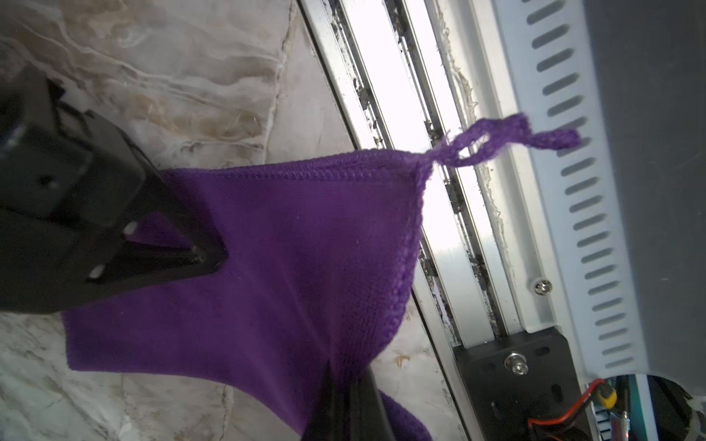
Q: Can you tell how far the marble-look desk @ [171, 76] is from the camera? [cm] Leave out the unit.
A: 14.8
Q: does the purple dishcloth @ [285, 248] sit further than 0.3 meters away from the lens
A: no
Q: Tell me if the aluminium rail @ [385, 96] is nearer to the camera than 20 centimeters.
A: yes
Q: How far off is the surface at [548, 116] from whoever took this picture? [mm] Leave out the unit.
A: 137
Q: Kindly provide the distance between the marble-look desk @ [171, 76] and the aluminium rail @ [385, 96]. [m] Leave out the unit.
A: 0.128
